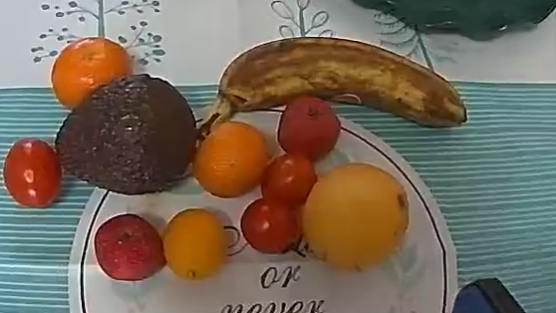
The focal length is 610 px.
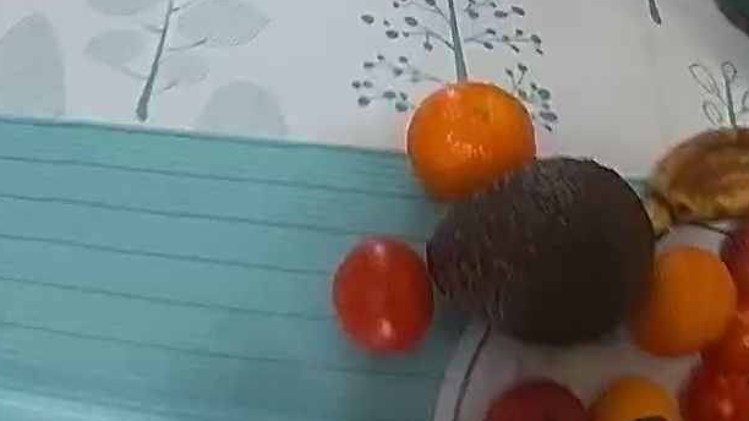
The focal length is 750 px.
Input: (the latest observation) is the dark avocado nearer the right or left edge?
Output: Right.
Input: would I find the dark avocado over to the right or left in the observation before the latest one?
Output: Left.
